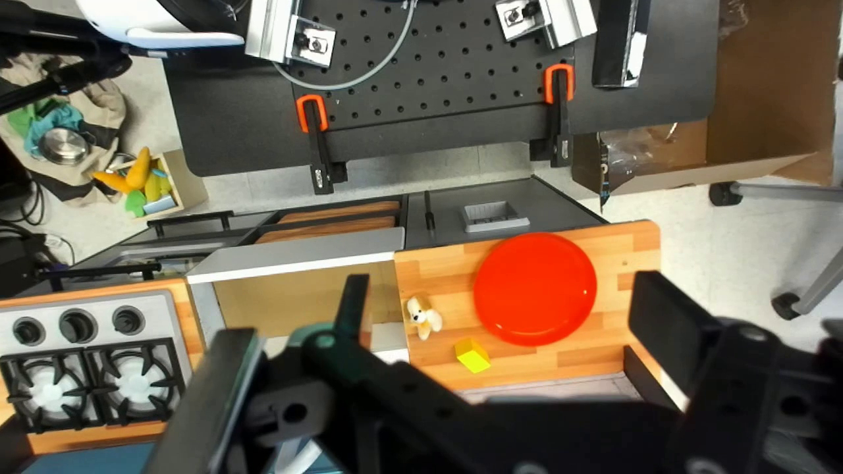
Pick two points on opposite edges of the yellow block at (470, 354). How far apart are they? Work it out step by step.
Real size ≈ 5.7 cm
Endpoints: (459, 341), (484, 370)
Size in pixels = √((484 − 459)² + (370 − 341)²) = 38 px
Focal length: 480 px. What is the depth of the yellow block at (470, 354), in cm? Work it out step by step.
Distance = focal length × real size / size in pixels = 480 × 5.7 / 38 = 72.0 cm
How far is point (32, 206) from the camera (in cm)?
128.8
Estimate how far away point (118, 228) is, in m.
1.304
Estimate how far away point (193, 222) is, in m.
1.151
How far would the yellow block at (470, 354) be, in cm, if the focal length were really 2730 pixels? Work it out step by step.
Distance = focal length × real size / size in pixels = 2730 × 5.7 / 38 = 409.5 cm
